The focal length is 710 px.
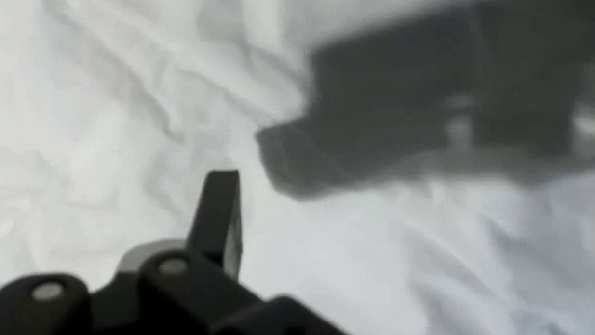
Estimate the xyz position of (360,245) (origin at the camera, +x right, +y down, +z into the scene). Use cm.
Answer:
(1.7, 2.1, 19.3)

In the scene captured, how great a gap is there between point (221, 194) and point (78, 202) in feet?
0.232

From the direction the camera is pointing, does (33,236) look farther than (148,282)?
Yes

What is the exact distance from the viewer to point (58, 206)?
0.200m

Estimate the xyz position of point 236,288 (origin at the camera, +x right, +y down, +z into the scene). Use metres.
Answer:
(-0.009, 0.018, 0.111)

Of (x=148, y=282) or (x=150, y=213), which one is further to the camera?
(x=150, y=213)

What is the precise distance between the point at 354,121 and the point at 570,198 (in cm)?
5.6

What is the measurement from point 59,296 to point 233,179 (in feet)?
0.170

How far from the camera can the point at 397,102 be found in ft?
0.521

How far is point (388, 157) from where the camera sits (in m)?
0.171

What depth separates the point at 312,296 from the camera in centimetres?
21.2

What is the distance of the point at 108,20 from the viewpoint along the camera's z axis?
0.154 metres

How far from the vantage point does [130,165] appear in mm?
184

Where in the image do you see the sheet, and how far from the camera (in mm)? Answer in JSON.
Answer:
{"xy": [47, 46], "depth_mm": 162}

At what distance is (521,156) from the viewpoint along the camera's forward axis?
16.5cm

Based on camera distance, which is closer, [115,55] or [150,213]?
[115,55]

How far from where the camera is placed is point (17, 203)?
0.201m

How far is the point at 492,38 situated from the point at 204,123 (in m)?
0.070
